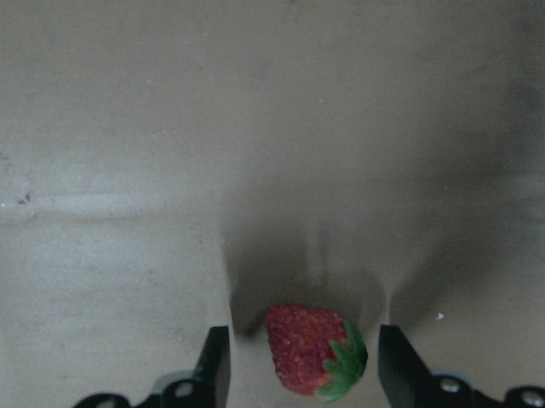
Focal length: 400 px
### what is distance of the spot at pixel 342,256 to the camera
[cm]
~15.2 cm.

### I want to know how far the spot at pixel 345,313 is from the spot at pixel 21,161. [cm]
~13.3 cm.

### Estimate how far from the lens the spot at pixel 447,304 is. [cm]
~15.9 cm.

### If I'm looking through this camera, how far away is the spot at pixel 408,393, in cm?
~11.9 cm.

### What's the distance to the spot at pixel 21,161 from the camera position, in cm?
~14.0 cm.

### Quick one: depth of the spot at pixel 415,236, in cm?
~15.1 cm.

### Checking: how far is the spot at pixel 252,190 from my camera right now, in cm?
~14.5 cm.

